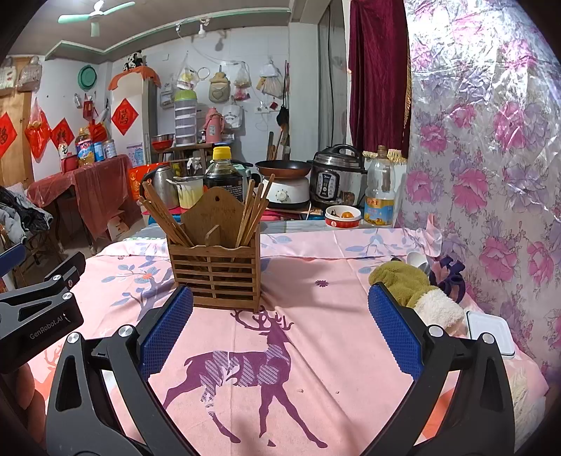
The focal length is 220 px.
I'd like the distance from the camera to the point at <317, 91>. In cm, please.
192.4 cm
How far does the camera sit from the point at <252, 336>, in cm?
28.2 cm
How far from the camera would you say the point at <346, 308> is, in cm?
33.4 cm
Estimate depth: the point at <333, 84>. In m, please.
1.905 m
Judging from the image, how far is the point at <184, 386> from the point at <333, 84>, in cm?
250.5 cm
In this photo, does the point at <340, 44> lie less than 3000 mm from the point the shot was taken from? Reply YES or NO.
YES
